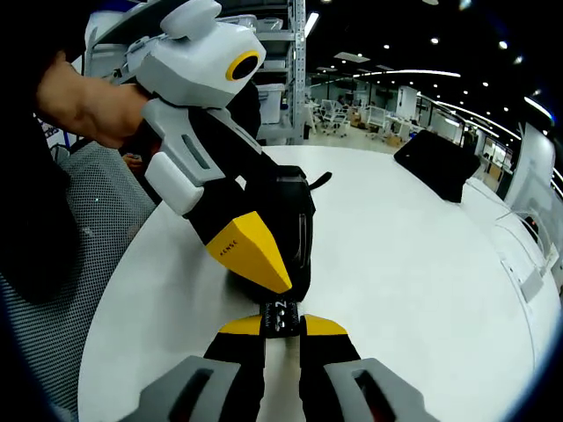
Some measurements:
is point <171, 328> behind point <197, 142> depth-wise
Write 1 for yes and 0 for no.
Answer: 1
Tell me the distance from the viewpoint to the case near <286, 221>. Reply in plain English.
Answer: From the lens, the case near <286, 221> is about 10.7 centimeters away.
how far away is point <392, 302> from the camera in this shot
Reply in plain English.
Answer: Point <392, 302> is at a depth of 13.4 centimeters.
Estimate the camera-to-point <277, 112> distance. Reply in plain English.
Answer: The camera is separated from point <277, 112> by 95.0 centimeters.
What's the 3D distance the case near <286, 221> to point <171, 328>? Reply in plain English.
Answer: Measured point to point, the case near <286, 221> and point <171, 328> are 12.7 centimeters apart.
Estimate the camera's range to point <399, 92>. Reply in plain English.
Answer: The depth of point <399, 92> is 347.2 centimeters.
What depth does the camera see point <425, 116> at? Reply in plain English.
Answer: The range from the camera to point <425, 116> is 332.3 centimeters.
